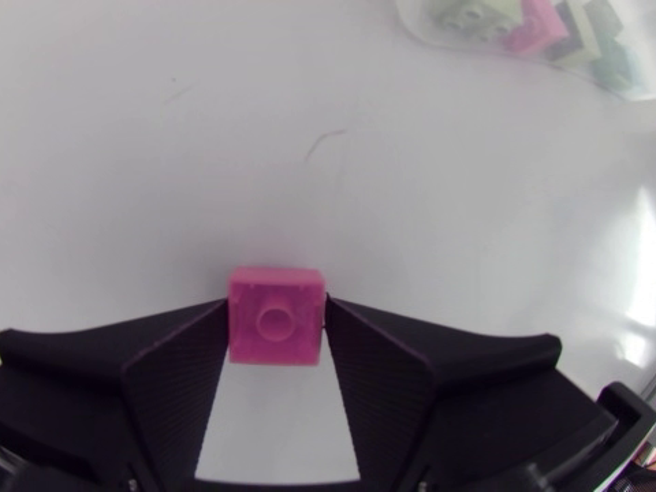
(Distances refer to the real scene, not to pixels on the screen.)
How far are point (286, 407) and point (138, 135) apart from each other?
0.452ft

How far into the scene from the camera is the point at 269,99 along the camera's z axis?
110 millimetres

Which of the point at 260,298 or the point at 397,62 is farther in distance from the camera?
the point at 397,62

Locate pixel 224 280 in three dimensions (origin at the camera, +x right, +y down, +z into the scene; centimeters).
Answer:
(-4.1, 1.4, 11.8)

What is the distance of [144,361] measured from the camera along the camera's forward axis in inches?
1.56

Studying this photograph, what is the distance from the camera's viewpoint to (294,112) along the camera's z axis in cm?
11.2

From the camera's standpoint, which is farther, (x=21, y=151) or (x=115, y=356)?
(x=21, y=151)

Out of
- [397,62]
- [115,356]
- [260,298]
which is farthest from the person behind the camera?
[397,62]

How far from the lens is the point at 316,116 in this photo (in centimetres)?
11.3

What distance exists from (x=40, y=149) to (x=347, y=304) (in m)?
0.157

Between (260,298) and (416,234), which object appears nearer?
(260,298)

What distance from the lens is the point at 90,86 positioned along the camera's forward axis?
97 millimetres

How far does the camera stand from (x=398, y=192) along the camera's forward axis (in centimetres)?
12.2

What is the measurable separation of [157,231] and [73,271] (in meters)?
0.052

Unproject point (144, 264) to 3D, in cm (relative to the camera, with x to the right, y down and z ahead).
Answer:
(-7.6, 0.9, 11.2)

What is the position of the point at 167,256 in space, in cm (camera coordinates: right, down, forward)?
(-6.4, 0.5, 11.3)

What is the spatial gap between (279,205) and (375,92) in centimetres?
6.1

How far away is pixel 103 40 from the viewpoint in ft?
0.307

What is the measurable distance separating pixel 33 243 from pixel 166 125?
0.096 m

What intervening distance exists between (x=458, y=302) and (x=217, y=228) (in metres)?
0.110

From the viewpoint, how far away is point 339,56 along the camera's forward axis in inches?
4.37

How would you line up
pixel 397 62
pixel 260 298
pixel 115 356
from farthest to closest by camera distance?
pixel 397 62 → pixel 260 298 → pixel 115 356

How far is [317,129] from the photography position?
0.114 meters
